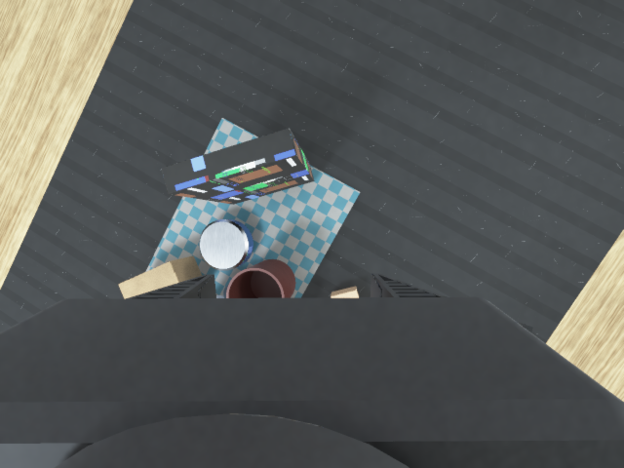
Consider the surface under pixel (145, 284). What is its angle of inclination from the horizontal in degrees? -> 0 deg
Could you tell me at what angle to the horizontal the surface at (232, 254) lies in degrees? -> 0 deg
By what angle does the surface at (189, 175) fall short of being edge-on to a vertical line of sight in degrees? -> 90 deg
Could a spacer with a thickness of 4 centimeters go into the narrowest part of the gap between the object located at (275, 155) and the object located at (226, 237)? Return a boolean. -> false
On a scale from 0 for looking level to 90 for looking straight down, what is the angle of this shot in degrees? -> 83 deg
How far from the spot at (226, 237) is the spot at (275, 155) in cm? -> 21 centimeters
